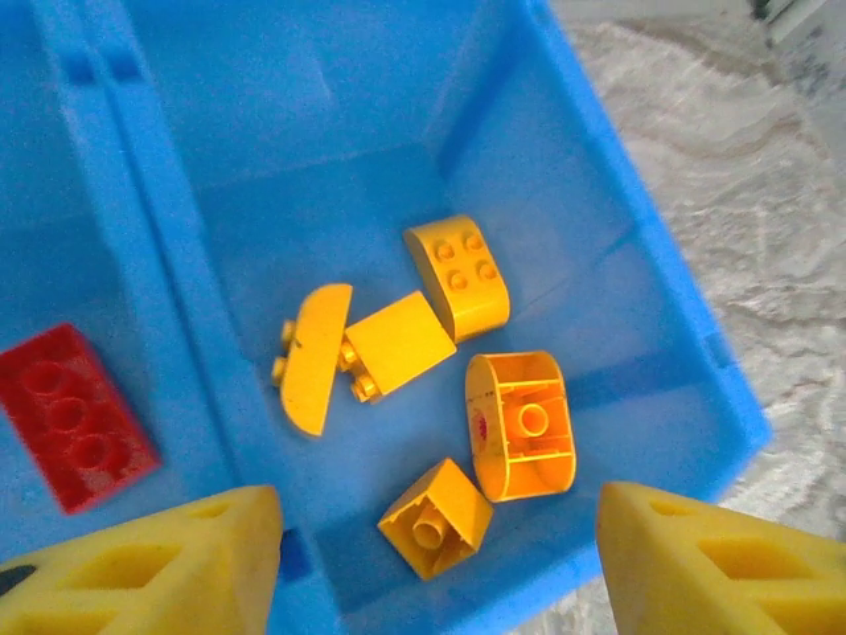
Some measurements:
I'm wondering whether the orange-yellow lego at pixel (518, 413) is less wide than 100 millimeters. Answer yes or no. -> Yes.
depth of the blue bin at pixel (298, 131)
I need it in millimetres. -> Approximately 237 millimeters.
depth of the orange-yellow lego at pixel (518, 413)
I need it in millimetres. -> It's 217 millimeters away.
